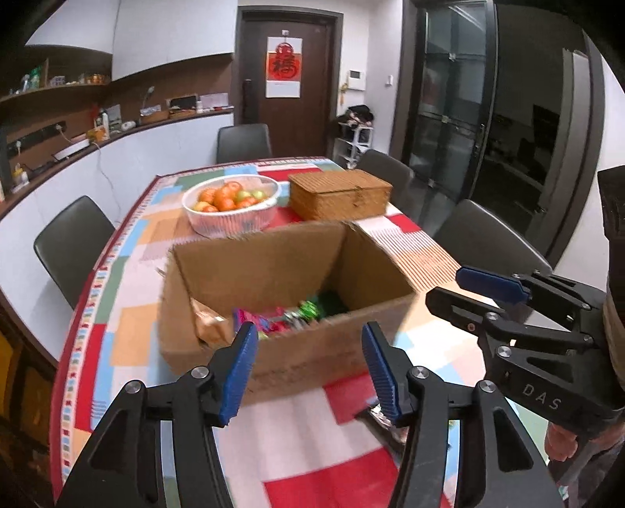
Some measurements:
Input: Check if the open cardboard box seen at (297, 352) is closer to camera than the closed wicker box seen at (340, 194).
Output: Yes.
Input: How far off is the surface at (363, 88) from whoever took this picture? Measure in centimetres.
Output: Roughly 183.1cm from the viewpoint.
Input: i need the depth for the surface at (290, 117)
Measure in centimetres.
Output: Roughly 204.1cm.
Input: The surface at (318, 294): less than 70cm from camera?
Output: Yes.
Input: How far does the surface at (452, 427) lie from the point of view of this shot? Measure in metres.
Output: Looks like 0.220m.
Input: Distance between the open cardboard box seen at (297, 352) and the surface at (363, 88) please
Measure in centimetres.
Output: I get 248.9cm.
